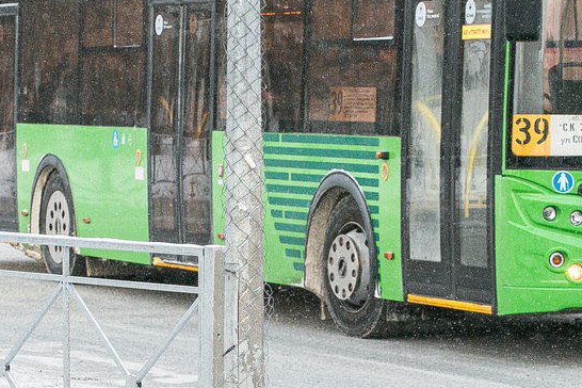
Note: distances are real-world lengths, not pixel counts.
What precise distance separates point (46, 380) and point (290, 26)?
6.70 metres

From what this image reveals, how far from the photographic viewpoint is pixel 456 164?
13.5 m

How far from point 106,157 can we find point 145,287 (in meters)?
10.1

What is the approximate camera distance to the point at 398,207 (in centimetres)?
1414

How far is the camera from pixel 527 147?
12928 mm

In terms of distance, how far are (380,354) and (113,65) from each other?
5050mm

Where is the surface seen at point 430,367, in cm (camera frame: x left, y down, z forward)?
(-89, 111, 1323)

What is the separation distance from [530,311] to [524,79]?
1.46m

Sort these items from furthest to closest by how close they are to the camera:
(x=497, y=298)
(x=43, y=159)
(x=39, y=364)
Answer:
(x=43, y=159) → (x=497, y=298) → (x=39, y=364)

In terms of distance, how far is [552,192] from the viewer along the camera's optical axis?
42.4 ft

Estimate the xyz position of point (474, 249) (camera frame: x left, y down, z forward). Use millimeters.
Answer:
(-1186, 361, 13361)

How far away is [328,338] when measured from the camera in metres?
14.7

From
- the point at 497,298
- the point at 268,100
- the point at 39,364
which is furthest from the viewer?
the point at 268,100

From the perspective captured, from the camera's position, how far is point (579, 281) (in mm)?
12949

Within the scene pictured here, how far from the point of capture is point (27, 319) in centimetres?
919

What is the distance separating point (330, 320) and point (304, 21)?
7.70 feet

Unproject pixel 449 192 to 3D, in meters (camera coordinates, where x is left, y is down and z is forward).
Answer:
(-1.04, -0.01, 13.60)

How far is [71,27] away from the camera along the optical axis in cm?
1858

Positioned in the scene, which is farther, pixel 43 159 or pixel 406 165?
pixel 43 159

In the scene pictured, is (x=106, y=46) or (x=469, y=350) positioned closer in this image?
(x=469, y=350)

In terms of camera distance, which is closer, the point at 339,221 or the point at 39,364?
the point at 39,364

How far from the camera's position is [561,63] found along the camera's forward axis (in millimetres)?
12910

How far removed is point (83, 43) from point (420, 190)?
5365 millimetres
